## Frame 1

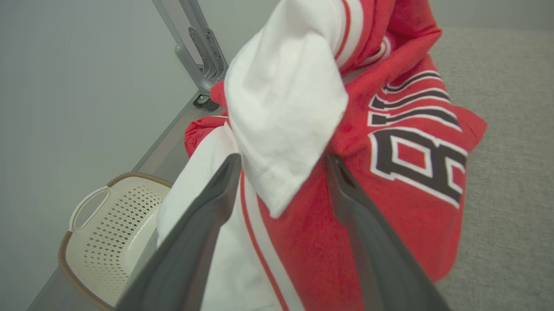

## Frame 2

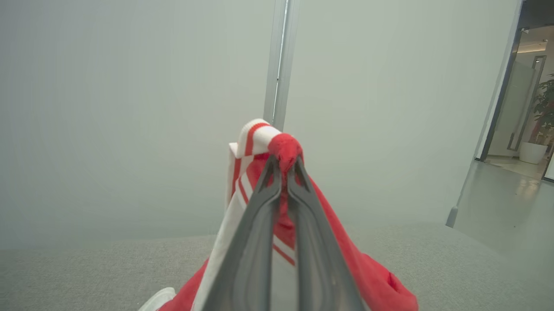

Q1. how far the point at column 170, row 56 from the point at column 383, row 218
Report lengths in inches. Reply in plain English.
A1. About 32.5 in apart.

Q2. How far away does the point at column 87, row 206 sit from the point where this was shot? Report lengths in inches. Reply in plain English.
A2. Around 19.1 in.

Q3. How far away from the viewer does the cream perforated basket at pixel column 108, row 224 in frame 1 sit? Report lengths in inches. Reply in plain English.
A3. It's about 20.3 in away.

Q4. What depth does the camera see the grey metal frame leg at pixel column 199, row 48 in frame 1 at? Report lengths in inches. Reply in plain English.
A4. 30.7 in or so.

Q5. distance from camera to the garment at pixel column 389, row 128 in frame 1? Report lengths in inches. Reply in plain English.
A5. 3.7 in.

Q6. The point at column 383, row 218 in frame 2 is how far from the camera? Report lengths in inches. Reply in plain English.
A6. 29.9 in from the camera.

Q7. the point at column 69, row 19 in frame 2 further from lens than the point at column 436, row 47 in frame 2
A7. no

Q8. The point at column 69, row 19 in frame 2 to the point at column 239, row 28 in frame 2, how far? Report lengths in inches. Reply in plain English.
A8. I'd say 12.9 in.

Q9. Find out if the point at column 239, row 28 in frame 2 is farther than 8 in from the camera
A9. yes

